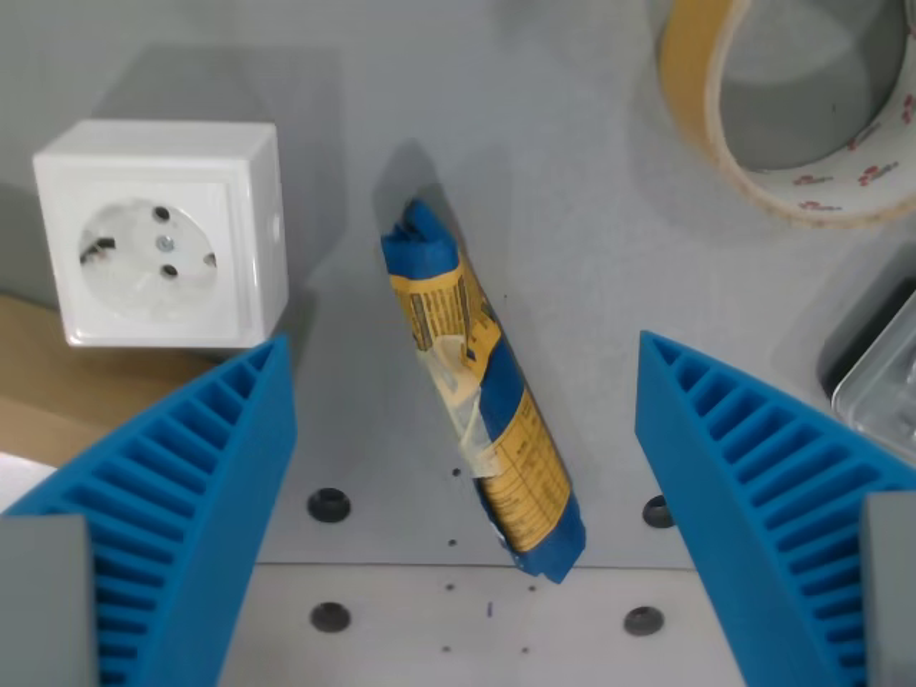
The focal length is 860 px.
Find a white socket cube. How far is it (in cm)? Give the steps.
Pixel: (163, 211)
Edge pixels: (47, 234), (282, 234)
Apparent size = 282 - 47 = 235 px
Real size ≈ 6.9 cm
Distance = focal length × real size / apparent size = 860 × 6.9 / 235 = 25.3 cm
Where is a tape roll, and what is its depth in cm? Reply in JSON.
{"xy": [863, 185], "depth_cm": 26.9}
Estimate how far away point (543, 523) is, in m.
0.32
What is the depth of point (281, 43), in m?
0.28
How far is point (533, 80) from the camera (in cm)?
28.2
